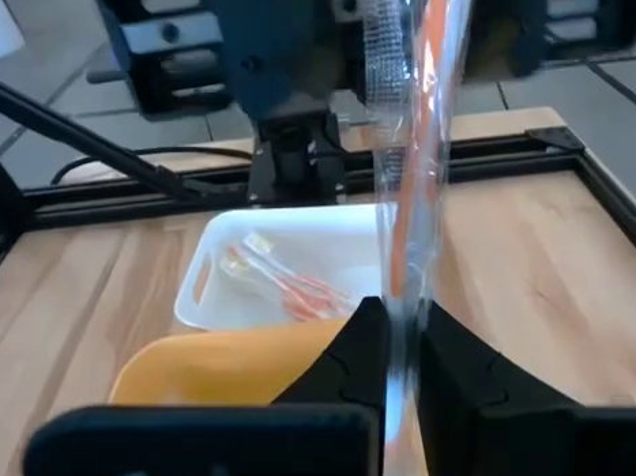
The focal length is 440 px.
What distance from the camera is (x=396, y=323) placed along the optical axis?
0.301 feet

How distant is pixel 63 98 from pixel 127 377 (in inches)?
136.41

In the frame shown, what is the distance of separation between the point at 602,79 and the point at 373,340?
3.240 m

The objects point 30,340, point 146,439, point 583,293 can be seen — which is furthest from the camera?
point 30,340

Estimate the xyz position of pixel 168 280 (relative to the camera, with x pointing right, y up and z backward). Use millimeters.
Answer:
(-163, -47, -501)

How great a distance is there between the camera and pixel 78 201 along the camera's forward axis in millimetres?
625

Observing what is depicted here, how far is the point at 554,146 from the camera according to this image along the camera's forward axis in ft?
1.862

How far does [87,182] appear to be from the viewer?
639 mm

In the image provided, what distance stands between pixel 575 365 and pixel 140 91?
1.237 ft

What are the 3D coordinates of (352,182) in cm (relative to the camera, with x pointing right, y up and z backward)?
(4.5, 7.1, -57.2)

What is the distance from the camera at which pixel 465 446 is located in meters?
0.061

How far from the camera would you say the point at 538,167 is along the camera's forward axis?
1.828 feet

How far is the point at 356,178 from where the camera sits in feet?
1.892

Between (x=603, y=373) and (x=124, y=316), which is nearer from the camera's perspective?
(x=603, y=373)

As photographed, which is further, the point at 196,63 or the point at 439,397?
the point at 196,63

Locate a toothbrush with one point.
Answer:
(414, 144)

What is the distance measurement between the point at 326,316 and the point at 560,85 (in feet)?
9.338

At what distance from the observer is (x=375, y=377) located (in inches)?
2.58
